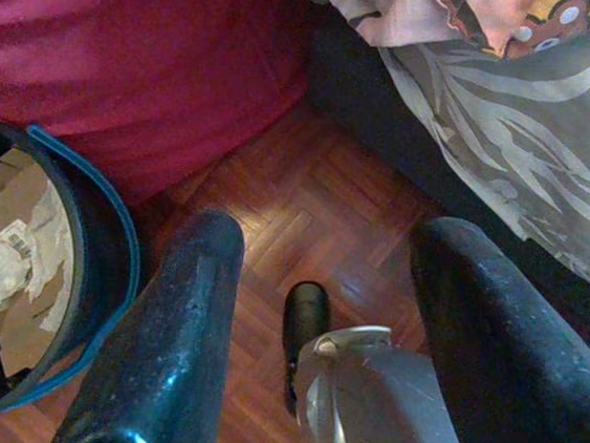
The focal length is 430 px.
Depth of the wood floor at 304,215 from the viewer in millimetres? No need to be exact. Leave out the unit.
640
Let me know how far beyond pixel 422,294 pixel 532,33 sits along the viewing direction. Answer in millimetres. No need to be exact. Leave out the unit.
112
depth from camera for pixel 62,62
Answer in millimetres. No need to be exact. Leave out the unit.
325
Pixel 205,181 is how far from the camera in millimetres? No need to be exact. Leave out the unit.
638
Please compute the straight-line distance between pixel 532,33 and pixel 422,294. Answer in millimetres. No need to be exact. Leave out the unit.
182
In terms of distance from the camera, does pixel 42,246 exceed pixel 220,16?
yes
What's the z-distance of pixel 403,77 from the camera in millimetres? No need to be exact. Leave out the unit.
378
